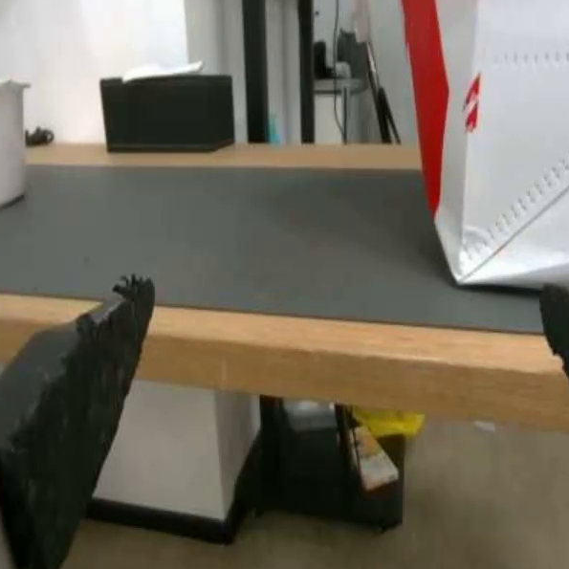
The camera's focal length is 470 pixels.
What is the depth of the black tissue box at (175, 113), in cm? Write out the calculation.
Physical size: about 22.2 cm
Endpoints: (103, 117), (232, 111)
Apparent size = sqrt((232 - 103)^2 + (117 - 111)^2) = 129 px
Depth = focal length * physical size / apparent size = 470 * 22.2 / 129 = 80.9 cm
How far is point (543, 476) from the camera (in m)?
1.353
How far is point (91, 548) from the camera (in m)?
1.135
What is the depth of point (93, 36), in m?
0.914
